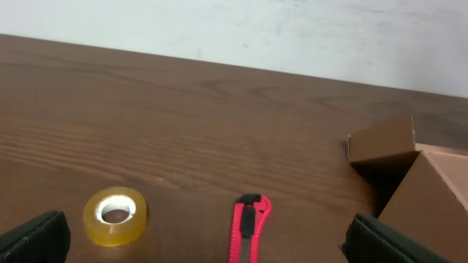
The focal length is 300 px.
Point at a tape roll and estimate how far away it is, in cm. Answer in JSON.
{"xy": [113, 199], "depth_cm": 28.7}
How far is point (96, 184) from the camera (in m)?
0.322
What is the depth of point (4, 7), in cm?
61.0
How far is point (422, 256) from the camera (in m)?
0.067
